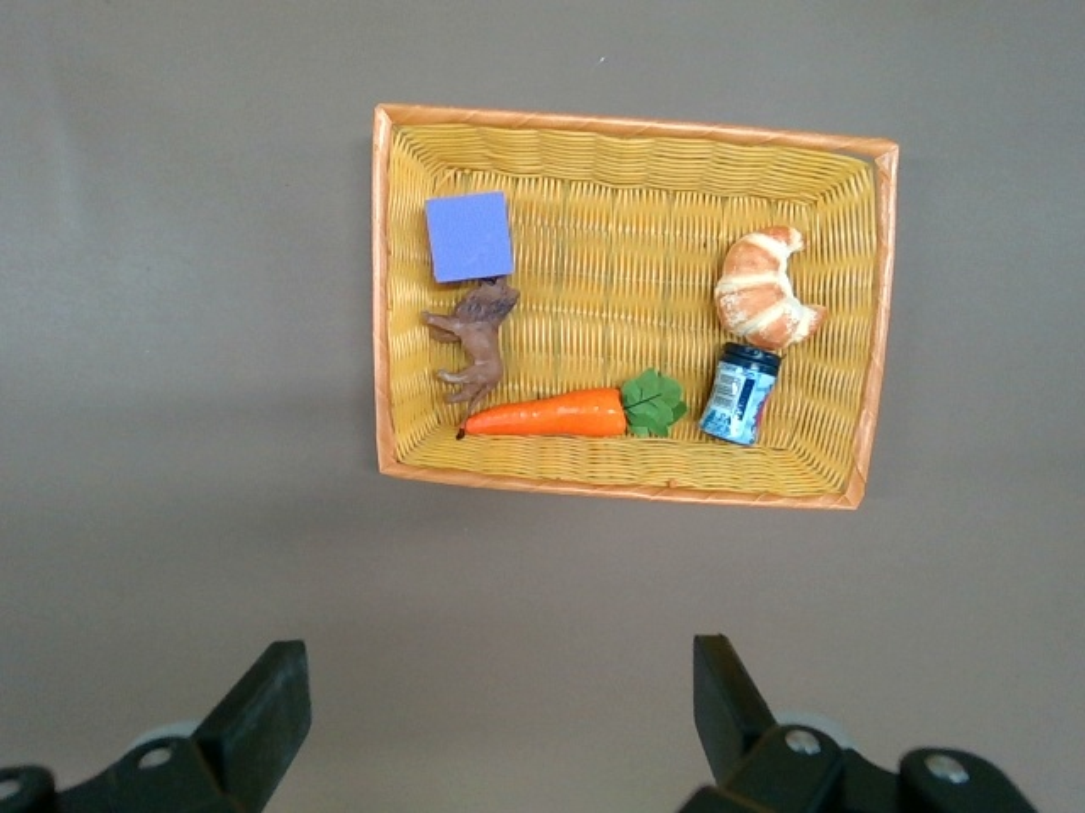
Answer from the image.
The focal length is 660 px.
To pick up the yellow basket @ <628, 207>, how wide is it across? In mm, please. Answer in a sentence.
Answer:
The yellow basket @ <628, 207> has a width of 395 mm.
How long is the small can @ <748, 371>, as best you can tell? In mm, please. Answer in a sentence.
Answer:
At its longest, the small can @ <748, 371> measures roughly 77 mm.
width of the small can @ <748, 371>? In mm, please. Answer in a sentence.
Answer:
The true width of the small can @ <748, 371> is 42 mm.
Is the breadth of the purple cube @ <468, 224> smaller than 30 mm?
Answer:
no
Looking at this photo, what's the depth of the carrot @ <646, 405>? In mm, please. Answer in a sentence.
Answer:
The camera sees the carrot @ <646, 405> at a depth of 542 mm.
